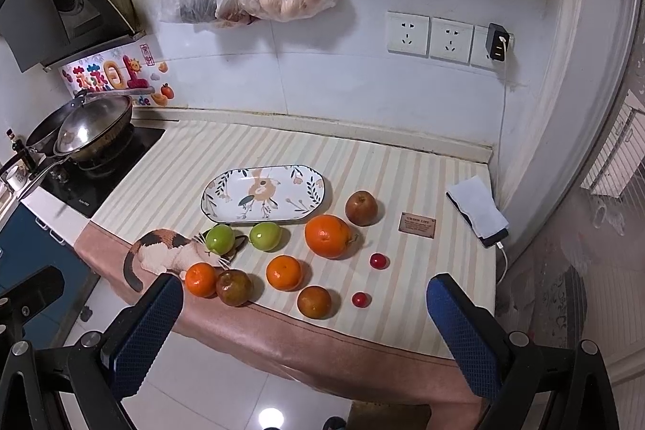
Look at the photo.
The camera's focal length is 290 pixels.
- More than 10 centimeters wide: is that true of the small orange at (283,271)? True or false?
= False
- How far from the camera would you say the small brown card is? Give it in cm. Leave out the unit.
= 56.0
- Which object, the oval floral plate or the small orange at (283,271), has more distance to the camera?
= oval floral plate
